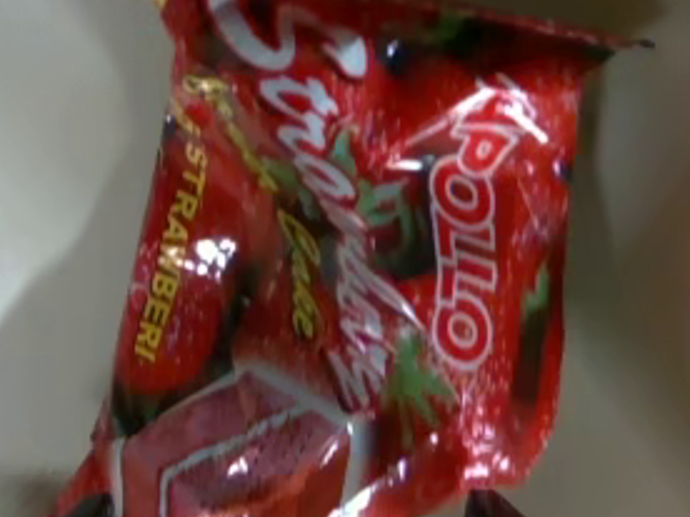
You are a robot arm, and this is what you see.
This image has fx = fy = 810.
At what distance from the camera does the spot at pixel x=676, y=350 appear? It's 95mm away.
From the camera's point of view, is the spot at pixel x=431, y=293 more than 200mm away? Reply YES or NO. NO.
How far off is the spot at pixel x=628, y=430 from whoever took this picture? Close to 104mm.
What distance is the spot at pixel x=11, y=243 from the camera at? 118mm.
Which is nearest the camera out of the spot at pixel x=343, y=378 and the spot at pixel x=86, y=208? The closer one is the spot at pixel x=343, y=378.
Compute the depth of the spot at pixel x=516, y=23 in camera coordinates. The depth is 77mm.
